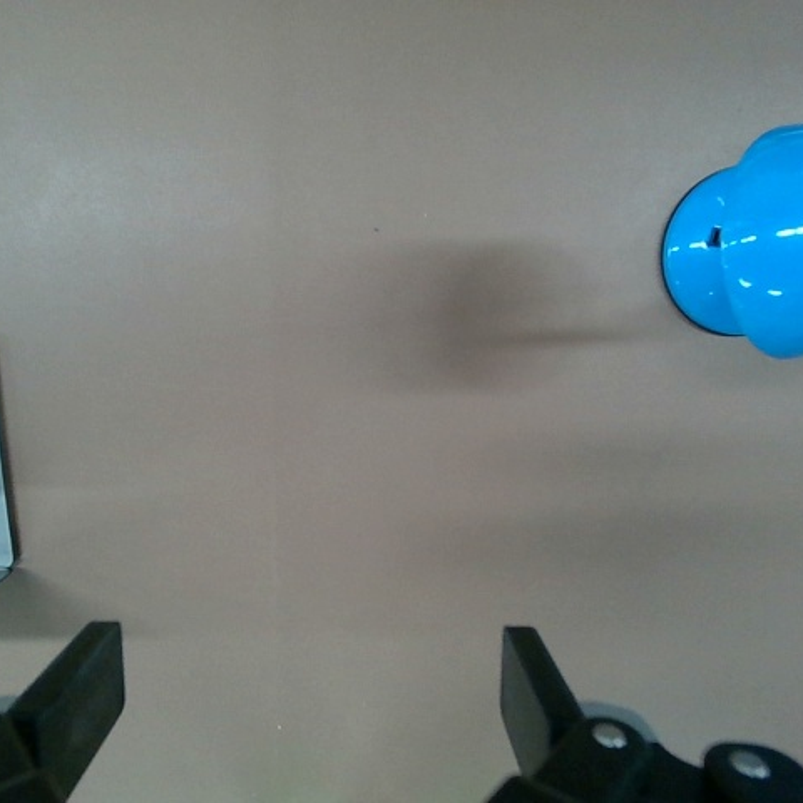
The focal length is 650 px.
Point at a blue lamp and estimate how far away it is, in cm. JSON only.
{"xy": [778, 243], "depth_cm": 31.1}
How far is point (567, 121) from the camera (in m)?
0.52
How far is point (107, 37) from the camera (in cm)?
50.6
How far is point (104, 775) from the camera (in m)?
0.62
